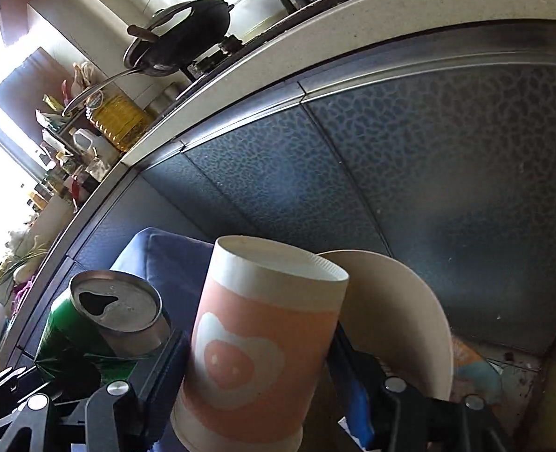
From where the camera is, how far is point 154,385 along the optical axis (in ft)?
0.231

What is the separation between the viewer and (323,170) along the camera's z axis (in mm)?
423

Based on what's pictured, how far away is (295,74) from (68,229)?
830 mm

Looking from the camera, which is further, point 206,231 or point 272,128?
point 206,231

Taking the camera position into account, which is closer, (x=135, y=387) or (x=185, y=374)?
(x=135, y=387)

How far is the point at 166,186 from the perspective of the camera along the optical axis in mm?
848

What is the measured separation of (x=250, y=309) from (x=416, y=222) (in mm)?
371

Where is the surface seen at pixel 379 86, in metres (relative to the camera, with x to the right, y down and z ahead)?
(0.104, -0.145, 0.259)

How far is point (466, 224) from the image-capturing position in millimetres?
326

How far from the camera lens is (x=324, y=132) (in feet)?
1.171

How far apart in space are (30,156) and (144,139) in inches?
39.85

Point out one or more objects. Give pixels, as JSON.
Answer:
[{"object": "can", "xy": [100, 320]}, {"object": "beige round bin", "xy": [408, 315]}]

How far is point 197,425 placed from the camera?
0.279ft

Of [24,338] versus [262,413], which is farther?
[24,338]

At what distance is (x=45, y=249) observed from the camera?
38.92 inches

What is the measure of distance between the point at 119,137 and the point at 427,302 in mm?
1186

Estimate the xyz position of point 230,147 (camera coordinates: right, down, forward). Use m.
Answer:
(-0.082, -0.142, 0.497)

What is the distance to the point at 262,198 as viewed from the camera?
0.597 metres
